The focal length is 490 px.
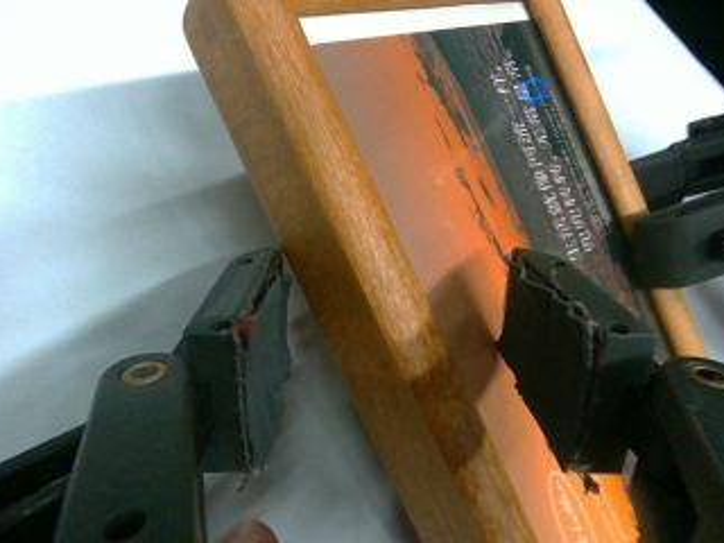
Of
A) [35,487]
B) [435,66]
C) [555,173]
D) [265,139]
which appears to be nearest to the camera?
[35,487]

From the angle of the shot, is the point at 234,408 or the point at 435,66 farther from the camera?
the point at 435,66

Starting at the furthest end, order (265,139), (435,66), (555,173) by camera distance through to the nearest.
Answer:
(555,173), (435,66), (265,139)

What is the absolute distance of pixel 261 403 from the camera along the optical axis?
7.7 cm

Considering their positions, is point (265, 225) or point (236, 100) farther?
point (265, 225)

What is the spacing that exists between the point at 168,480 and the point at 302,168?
0.05 meters

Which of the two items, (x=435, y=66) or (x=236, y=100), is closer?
(x=236, y=100)

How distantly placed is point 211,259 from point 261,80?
2.33 inches

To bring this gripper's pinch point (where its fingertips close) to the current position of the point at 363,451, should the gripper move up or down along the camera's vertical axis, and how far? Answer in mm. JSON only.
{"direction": "down", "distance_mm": 42}

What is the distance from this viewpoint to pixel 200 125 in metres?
0.14

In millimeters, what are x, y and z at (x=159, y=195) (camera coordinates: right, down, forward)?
(-52, -20, 126)

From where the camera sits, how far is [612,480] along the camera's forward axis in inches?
4.40

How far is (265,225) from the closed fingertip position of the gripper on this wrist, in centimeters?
4.5

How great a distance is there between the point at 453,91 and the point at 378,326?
0.07 meters

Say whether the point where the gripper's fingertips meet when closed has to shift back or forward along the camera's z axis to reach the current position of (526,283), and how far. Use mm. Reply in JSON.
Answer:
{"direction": "back", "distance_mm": 26}

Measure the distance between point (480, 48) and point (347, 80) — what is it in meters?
0.06

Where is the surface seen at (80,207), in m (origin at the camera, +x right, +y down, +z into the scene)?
(-0.067, -0.015, 0.115)

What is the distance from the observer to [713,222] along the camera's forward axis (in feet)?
0.47

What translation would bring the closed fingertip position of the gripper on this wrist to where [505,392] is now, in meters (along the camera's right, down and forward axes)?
(0.021, 0.022, -0.014)

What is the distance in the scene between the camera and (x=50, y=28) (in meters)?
0.13

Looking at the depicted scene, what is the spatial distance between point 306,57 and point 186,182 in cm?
6.6

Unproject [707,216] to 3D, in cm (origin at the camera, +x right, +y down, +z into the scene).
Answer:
(9.9, -1.6, 14.2)

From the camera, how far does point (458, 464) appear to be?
79mm

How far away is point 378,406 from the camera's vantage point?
0.08 meters

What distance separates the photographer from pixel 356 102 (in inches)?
3.57

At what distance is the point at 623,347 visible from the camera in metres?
0.07
